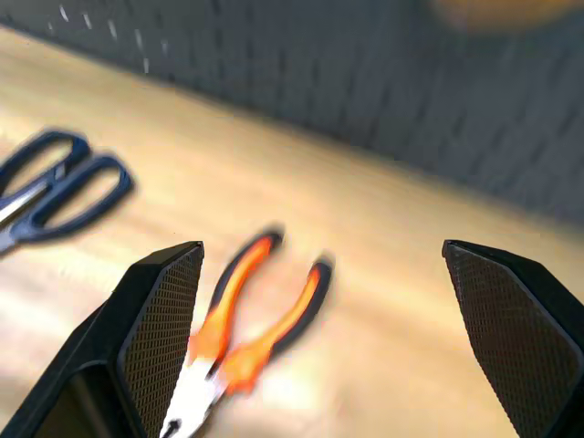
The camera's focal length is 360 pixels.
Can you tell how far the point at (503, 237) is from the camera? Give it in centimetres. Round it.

About 25 cm

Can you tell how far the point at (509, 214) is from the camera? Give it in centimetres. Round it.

About 27 cm

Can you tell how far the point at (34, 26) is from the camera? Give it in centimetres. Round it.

About 31 cm

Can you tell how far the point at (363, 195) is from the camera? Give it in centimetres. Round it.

About 27 cm

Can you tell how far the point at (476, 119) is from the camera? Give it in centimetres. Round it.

About 22 cm

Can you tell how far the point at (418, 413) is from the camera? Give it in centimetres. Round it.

About 19 cm

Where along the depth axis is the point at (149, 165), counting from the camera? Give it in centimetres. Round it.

About 26 cm

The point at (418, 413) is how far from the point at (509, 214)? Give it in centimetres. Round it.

About 16 cm

